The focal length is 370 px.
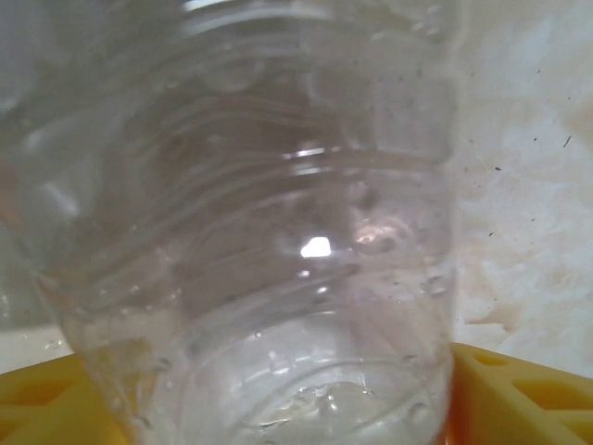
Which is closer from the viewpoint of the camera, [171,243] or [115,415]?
[115,415]

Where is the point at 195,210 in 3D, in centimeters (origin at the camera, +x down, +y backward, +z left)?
(-0.4, -9.7, 2.5)

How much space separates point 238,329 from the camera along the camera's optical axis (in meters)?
0.10

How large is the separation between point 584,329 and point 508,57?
13.1cm

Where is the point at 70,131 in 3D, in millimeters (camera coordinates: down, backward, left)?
(-22, -83, 51)

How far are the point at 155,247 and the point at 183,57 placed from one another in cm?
4.9

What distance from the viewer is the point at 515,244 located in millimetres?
129

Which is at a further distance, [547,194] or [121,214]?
[547,194]

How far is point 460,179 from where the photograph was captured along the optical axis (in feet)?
0.37

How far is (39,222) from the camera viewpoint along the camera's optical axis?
9.0cm

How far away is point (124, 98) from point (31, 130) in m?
0.02

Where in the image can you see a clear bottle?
(259, 233)

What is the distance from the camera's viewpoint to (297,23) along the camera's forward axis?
8.4cm

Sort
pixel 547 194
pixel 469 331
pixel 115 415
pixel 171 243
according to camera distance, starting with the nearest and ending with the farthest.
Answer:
pixel 115 415 → pixel 171 243 → pixel 547 194 → pixel 469 331

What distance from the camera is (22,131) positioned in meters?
0.08

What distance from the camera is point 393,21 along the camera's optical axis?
89mm

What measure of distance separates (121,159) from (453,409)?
100mm

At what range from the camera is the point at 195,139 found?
90 millimetres
